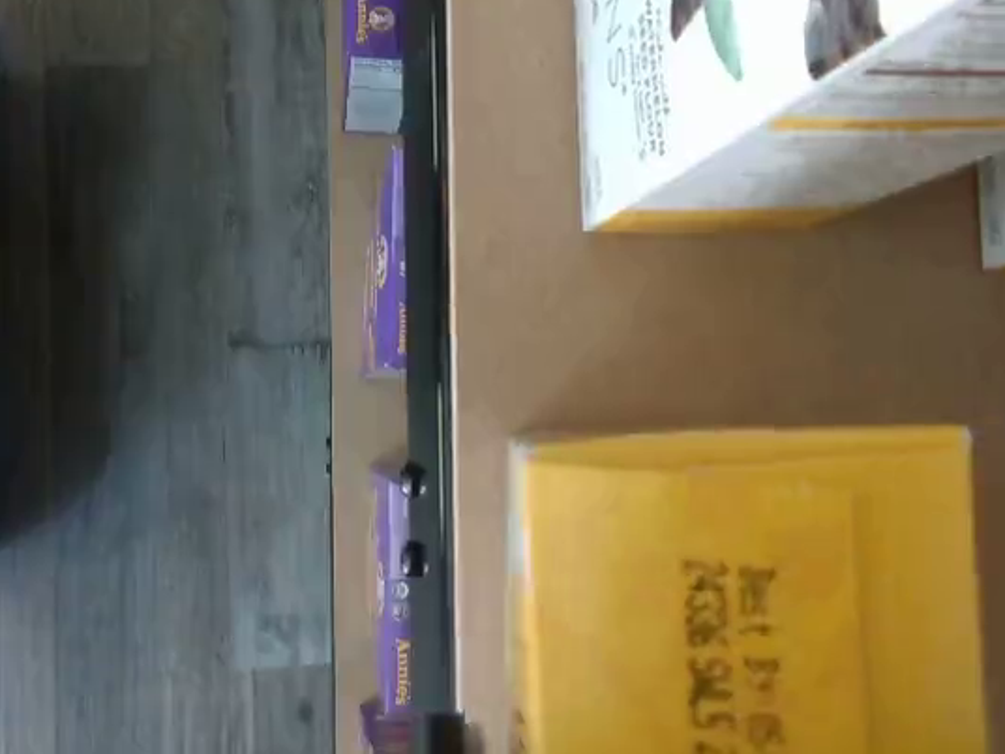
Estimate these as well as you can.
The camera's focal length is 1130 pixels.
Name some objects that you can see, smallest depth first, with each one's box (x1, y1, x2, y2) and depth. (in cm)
purple box: [371, 463, 412, 715]; 71.3 cm
purple box: [362, 146, 407, 377]; 74.1 cm

